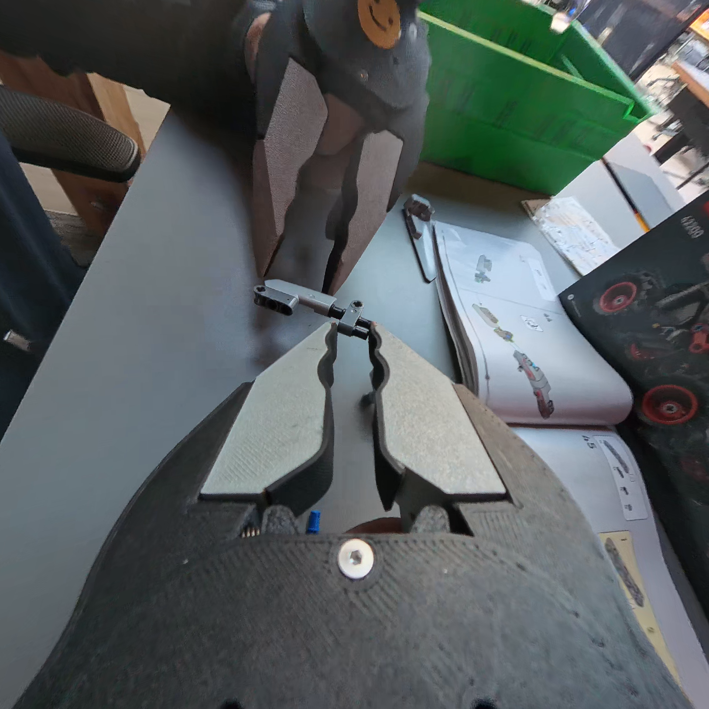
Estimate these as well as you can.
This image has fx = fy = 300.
Q: Estimate the camera's range to the spot at 197,40. I need it in centimeters.
A: The depth is 22.4 cm.
Q: Work out how far the table seen at 153,345 is from the camera's viewpoint. I need it in centimeters.
A: It's about 16.4 cm away.
Q: Would you say the spot at 698,271 lies more than 9 cm from where the camera is?
A: yep
Q: What margin of depth does the spot at 544,237 have over the spot at 628,543? I need it in centimeters.
A: It's 14.2 cm farther away.
Q: From this vantage point, how far off is the open booklet seen at 510,318? I need it in centimeters.
A: Somewhere near 23.6 cm.
Q: The spot at 228,419 vs the spot at 690,99: is the first one nearer the camera?
A: yep
